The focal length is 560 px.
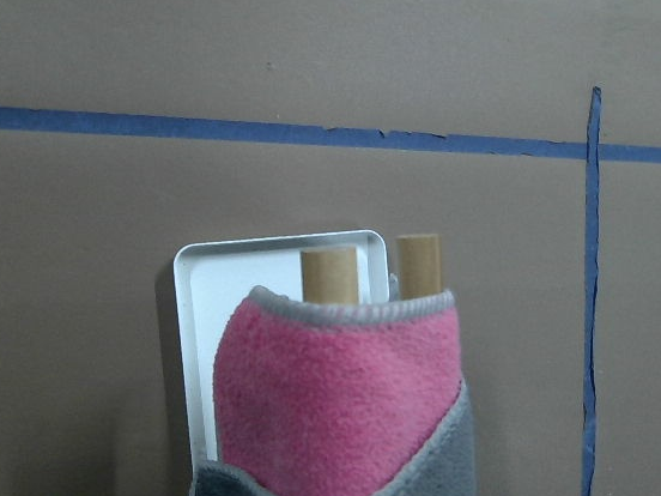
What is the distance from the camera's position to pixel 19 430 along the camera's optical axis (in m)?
0.245

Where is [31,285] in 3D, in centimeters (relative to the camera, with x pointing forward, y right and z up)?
(24.7, -13.3, -1.7)

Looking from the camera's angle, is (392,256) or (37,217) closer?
(37,217)

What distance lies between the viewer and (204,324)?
0.268 meters

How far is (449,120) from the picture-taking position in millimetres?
307

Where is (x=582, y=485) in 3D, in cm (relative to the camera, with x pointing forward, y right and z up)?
(33.7, 15.4, -14.6)

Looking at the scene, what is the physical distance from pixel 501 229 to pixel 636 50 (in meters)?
0.144

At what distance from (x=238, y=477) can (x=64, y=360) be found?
12.4 centimetres

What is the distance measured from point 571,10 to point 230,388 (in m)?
0.297

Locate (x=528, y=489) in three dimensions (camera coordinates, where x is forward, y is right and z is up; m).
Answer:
(0.325, 0.117, -0.143)

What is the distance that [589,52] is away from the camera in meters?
0.334

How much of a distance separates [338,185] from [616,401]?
222mm

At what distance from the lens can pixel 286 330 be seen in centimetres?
15.5

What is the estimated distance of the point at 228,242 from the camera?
26.4cm

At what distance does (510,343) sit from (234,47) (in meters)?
0.219

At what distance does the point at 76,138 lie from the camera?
0.826 ft

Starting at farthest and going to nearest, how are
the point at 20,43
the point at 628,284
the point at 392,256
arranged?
the point at 628,284 > the point at 392,256 > the point at 20,43

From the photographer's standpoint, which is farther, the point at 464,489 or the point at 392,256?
the point at 392,256

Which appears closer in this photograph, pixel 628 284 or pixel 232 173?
pixel 232 173

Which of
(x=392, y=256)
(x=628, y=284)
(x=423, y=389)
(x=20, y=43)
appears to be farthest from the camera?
(x=628, y=284)

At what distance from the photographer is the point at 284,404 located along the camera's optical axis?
0.156 metres

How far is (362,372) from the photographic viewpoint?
0.491 ft

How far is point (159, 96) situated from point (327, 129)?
83 millimetres
